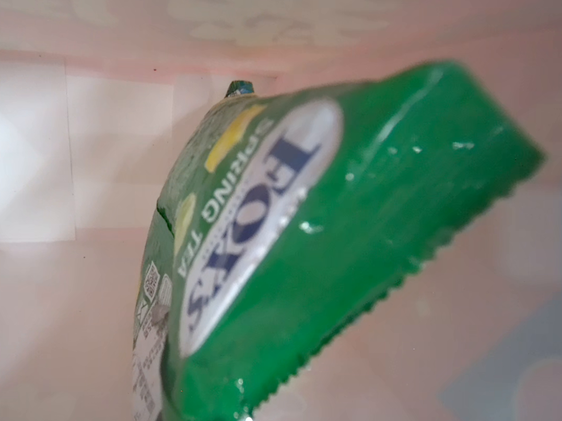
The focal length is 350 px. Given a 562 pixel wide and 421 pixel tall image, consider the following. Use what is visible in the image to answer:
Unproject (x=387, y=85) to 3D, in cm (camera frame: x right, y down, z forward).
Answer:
(1.5, -1.7, 6.0)

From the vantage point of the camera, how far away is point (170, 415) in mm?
63

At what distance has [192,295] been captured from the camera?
6.6cm

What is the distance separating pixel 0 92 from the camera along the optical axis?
0.24 meters

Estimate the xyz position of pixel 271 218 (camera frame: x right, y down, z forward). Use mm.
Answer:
(-2, 1, 61)

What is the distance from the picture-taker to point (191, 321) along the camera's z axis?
6.4cm

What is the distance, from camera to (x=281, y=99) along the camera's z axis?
0.252 ft

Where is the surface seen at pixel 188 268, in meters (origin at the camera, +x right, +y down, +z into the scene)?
(-0.019, 0.012, 0.070)

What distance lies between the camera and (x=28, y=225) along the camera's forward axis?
10.73 inches

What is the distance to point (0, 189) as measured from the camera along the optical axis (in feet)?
0.84

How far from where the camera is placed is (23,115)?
25.2 centimetres

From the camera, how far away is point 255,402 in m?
0.06
